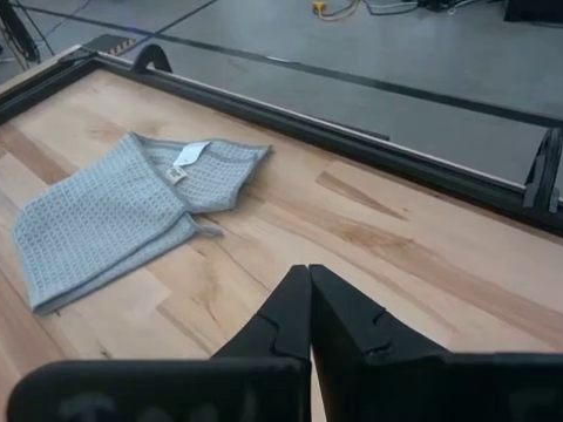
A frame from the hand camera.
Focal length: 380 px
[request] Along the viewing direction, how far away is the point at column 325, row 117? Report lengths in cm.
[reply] 197.6
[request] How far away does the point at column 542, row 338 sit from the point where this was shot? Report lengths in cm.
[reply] 26.3
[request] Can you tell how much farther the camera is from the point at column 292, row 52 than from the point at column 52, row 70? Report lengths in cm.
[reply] 183.3
